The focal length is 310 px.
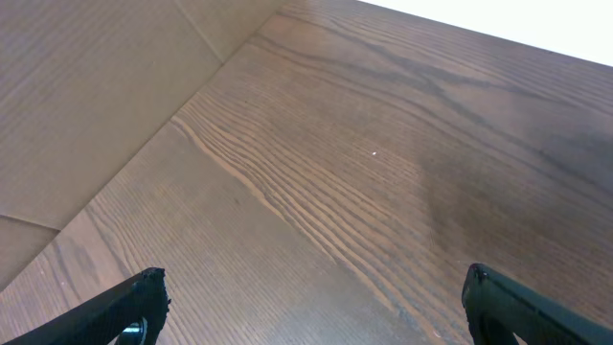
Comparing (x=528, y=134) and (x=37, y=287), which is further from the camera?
(x=37, y=287)

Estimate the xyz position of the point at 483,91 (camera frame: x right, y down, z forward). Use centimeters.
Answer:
(21.2, -9.9, 37.4)

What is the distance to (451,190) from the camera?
332mm

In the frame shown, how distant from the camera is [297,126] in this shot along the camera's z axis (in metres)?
0.43

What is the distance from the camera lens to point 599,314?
252 mm

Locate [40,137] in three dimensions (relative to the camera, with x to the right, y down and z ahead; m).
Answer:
(-0.358, -0.048, 0.412)

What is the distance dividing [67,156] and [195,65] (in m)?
0.24

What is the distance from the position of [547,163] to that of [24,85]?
0.60m

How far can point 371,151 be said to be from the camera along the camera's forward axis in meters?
0.38

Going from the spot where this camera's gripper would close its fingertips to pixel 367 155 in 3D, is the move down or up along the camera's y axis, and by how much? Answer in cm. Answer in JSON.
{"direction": "up", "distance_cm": 5.5}

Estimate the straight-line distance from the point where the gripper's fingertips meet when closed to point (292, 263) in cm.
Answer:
26.2

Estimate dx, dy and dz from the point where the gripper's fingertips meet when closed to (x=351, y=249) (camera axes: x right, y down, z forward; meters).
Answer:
(0.048, 0.048, 0.240)

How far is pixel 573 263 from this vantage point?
27.2 cm

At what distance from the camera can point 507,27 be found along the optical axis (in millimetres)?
403

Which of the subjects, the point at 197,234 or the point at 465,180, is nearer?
the point at 465,180

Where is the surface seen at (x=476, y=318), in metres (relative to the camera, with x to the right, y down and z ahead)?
(0.049, 0.042, 0.090)

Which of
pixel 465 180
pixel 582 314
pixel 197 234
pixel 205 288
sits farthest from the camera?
pixel 197 234

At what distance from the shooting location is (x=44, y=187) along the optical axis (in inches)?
17.39

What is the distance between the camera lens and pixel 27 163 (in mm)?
414

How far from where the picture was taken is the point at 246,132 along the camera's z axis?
457 mm

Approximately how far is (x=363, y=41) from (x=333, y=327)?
1.290ft

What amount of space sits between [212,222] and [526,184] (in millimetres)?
362

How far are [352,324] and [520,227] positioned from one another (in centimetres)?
18.7

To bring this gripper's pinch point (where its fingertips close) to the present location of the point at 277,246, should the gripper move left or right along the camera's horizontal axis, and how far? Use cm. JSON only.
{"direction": "left", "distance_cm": 3.5}

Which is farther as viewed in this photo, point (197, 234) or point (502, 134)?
point (197, 234)

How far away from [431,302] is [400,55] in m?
0.32

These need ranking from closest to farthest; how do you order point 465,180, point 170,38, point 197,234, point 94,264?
point 465,180 → point 197,234 → point 94,264 → point 170,38
